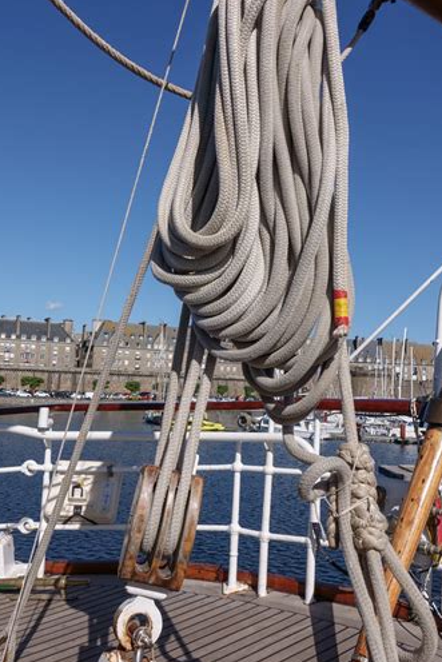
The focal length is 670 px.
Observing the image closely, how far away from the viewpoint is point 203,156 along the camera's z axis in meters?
2.10

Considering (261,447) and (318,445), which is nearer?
(318,445)

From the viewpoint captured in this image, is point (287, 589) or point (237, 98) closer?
point (237, 98)

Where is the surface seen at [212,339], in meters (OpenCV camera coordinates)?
(-0.02, 0.03, 2.04)

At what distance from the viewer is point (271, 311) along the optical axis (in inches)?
72.9

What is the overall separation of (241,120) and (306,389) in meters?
0.86

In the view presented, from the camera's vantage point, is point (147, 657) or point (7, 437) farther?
point (7, 437)

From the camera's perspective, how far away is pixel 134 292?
224cm

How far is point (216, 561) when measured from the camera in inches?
484

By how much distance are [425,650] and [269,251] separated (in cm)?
112

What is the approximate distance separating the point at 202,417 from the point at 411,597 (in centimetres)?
74

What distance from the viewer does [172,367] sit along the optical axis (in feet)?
7.12

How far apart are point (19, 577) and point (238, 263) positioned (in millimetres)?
3302

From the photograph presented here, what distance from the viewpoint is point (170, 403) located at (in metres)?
2.06

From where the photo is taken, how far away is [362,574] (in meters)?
1.59

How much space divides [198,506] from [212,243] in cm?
76

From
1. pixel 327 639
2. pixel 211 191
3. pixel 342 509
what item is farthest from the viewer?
pixel 327 639

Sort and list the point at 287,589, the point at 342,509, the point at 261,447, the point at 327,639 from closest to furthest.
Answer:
1. the point at 342,509
2. the point at 327,639
3. the point at 287,589
4. the point at 261,447

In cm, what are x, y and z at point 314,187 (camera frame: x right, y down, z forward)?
(25, -39, 182)

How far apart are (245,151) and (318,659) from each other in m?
2.59

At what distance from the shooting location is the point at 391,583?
3.04 m

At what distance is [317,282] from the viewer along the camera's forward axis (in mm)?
1827

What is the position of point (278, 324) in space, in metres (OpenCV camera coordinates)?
(0.16, -0.02, 1.83)
